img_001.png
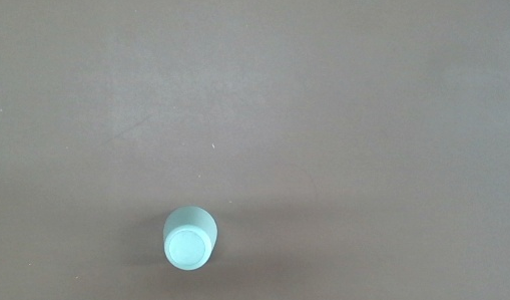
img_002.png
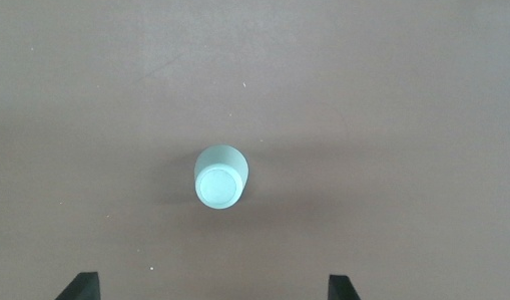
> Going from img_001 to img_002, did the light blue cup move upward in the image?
yes
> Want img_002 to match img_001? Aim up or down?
up
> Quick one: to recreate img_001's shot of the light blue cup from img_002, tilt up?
yes
